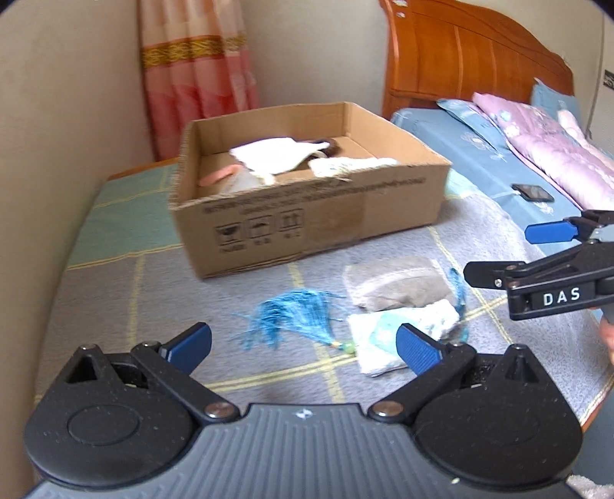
1. I'd like the distance from the camera to the spot at (298, 48).
A) 59.7 cm
B) 244.1 cm
C) 95.5 cm
D) 152.7 cm
C
2. Along the viewing direction, how far away is the spot at (324, 60)?
A) 58.1 cm
B) 101.4 cm
C) 176.9 cm
D) 33.3 cm
B
3. Distance of the spot at (421, 239) from the lens?
A) 56.3 cm
B) 27.4 cm
B
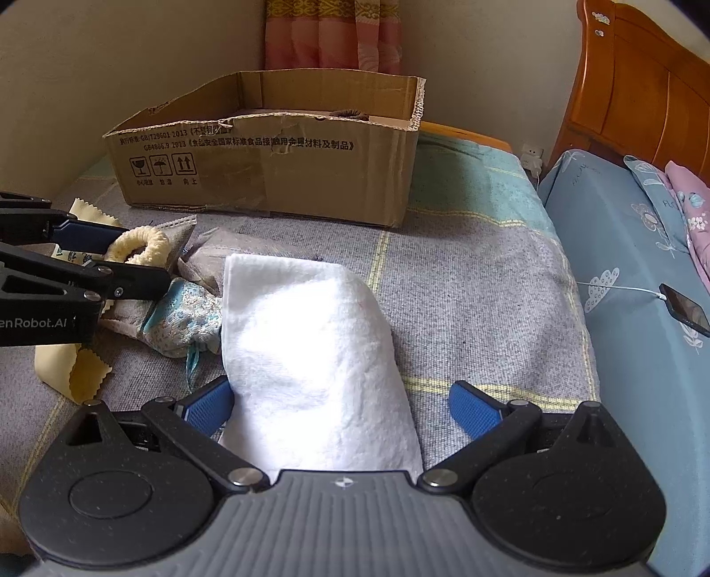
4. I'd like the distance from the camera to the spot at (254, 243).
A) 19.8 cm
B) 12.0 cm
A
5. Along the viewing direction, how far away is the spot at (289, 230)?
A) 22.6 cm
B) 11.0 cm
C) 5.3 cm
A
6. Distance of the spot at (231, 140) from the lens?
A) 30.4 cm
B) 19.1 cm
C) 7.5 cm
D) 12.0 cm
B
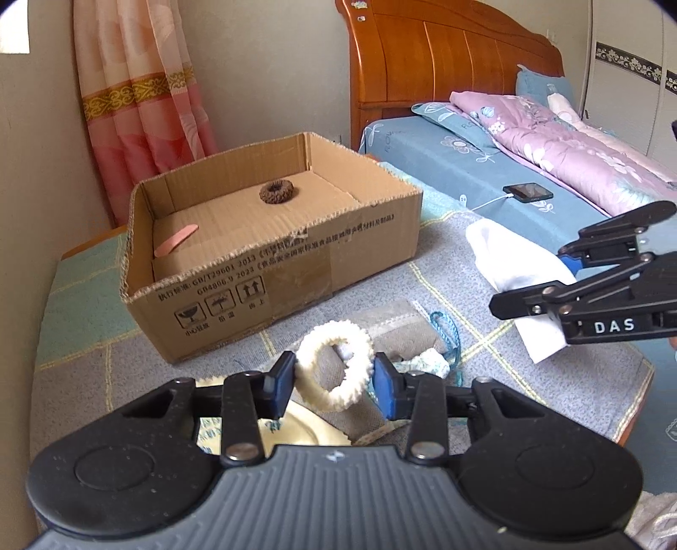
7. I'd like the distance from the camera to the spot at (396, 347).
A) 49.0 cm
B) 74.3 cm
C) 32.4 cm
D) 21.4 cm
D
8. Along the viewing direction, how far away is the spot at (246, 365)?
A) 14.5 cm
B) 22.6 cm
C) 35.2 cm
D) 9.3 cm
B
9. Distance of the spot at (420, 328) from the lens?
A) 46.3 cm
B) 11.3 cm
C) 22.9 cm
C
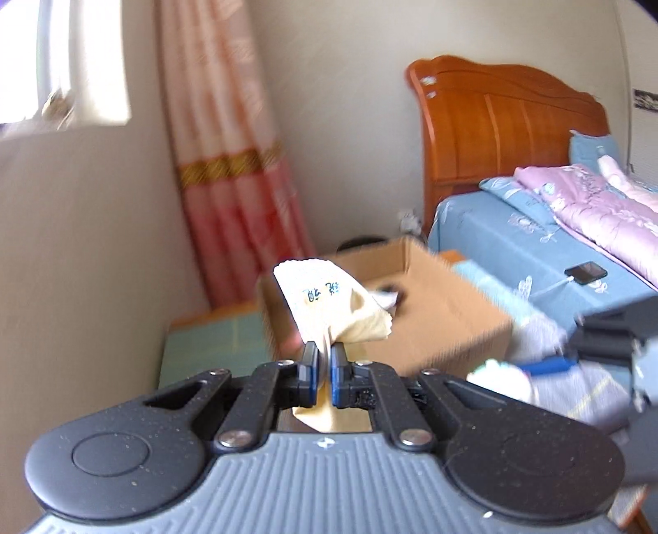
10. I'd like the distance from the camera to the spot at (533, 80).
A) 109.3 cm
B) 222.9 cm
A
11. Along the viewing direction, how far away is the spot at (197, 159)?
A) 70.7 cm
B) 154.8 cm
A
12. Distance of the spot at (286, 36) from the lens?
A) 277.4 cm
B) 158.8 cm
C) 90.9 cm
C
